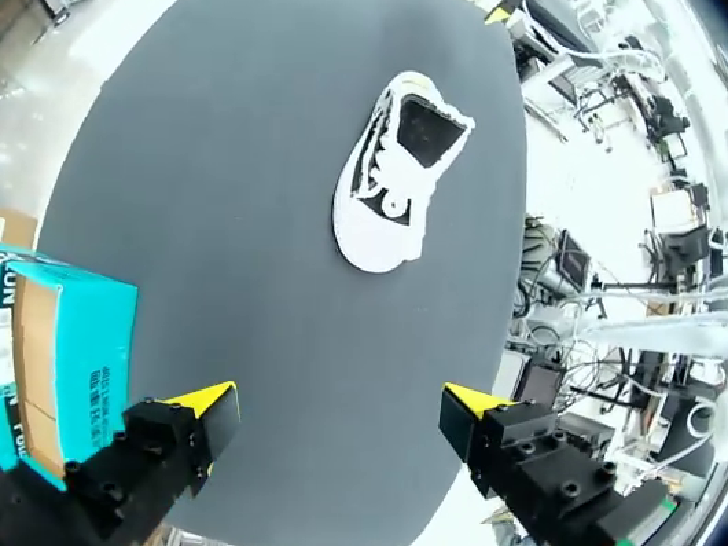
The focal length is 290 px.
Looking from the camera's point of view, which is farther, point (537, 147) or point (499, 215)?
point (537, 147)

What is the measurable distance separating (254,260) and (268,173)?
101 mm

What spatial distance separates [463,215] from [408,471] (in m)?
0.362

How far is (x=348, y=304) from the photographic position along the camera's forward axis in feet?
1.060

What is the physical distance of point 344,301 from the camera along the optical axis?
322mm

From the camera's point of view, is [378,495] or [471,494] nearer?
[378,495]

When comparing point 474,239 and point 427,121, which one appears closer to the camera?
point 427,121

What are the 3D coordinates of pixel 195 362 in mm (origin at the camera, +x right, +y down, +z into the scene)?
(-185, 98, 271)

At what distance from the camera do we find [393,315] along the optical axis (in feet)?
1.108

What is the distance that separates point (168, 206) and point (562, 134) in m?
2.290

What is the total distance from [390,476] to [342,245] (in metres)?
0.316

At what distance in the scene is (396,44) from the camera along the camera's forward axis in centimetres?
36.8

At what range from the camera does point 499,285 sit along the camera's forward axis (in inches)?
15.20

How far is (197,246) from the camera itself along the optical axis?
279 mm

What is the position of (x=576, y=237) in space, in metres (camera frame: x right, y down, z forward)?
(1.458, -0.260, 1.590)

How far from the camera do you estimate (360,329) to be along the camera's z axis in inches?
12.83

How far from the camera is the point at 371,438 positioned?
32.3cm
